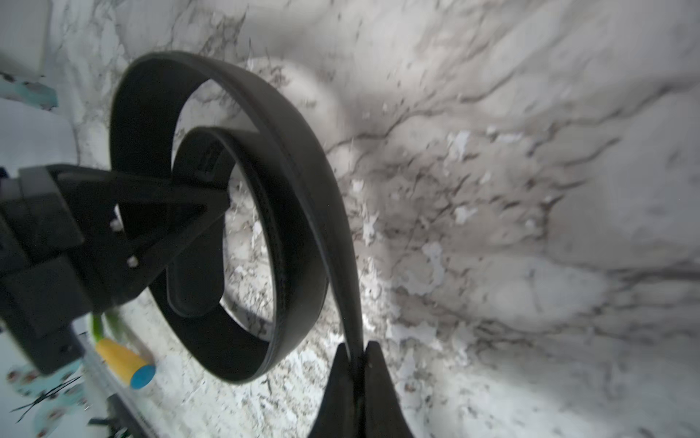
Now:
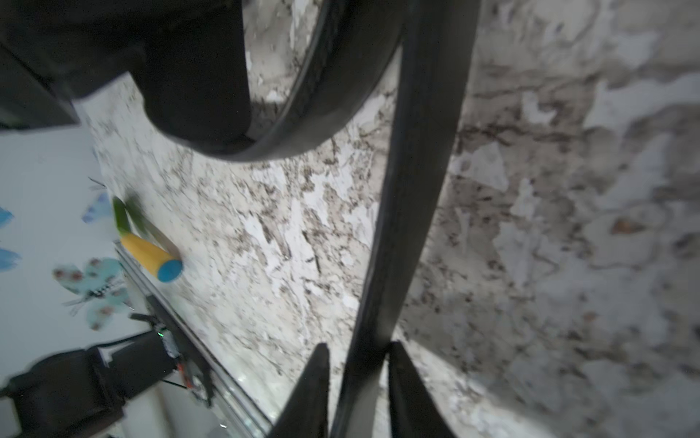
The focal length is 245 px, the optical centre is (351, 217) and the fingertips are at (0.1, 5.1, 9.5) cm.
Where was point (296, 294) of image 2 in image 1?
[254, 407]
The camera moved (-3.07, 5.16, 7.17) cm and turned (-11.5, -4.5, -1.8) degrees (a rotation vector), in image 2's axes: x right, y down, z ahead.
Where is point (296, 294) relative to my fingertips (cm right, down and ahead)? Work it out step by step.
Match in image 1: (254, 407)
Lens distortion: small, but non-square pixels can throw off triangulation
Depth by eye ≈ 15.1 cm
Right of the camera ≈ -3.4 cm
Down from the camera ≈ 4.4 cm
From the fingertips = (right, down, depth) − fingertips = (-3.4, 4.4, 15.1) − (0.1, 5.1, 9.5) = (-3.5, -0.7, 5.6) cm
Between the fingers? no
